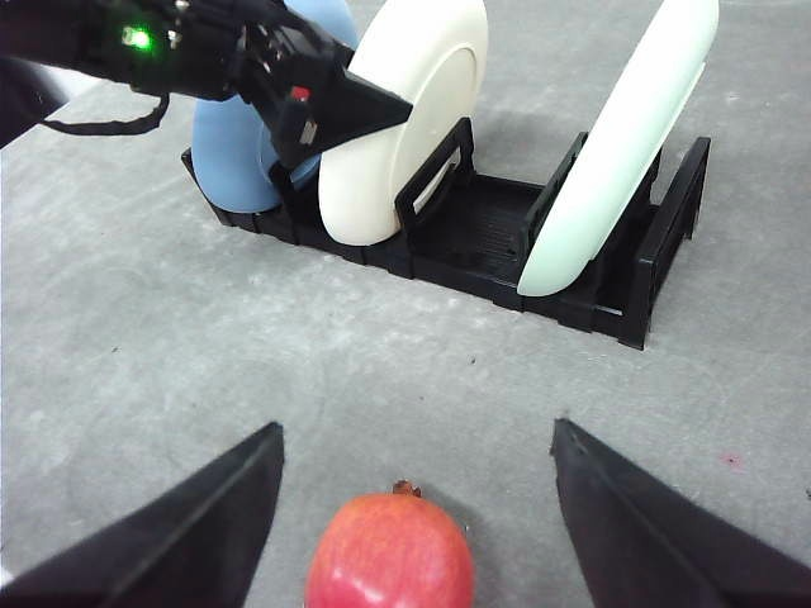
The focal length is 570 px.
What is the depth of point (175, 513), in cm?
8.5
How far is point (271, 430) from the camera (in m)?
0.121
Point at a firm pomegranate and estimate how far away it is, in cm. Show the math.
Pixel: (389, 557)
Endpoints: (318, 544), (466, 544)
Span in pixels = 466 − 318 = 148 px
True span ≈ 6.7 cm
Distance from the camera = focal length × true span / span in pixels = 570 × 6.7 / 148 = 25.8 cm
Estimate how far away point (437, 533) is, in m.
0.254
